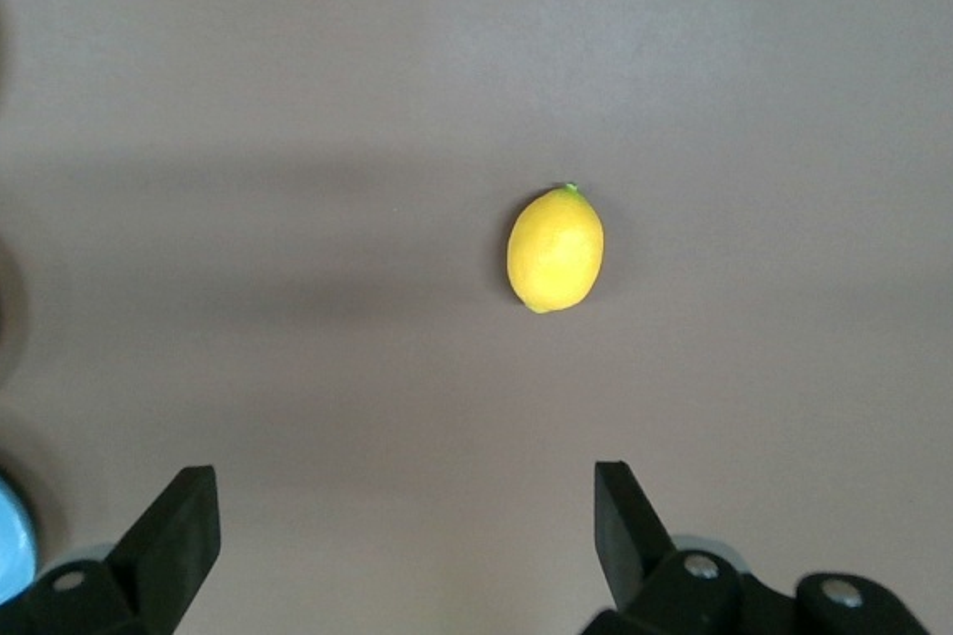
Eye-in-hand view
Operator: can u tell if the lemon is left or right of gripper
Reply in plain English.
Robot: Right, that's it.
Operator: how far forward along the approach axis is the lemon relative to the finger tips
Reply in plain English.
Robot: Roughly 270 mm.
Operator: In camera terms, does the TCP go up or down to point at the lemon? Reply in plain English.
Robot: Up.
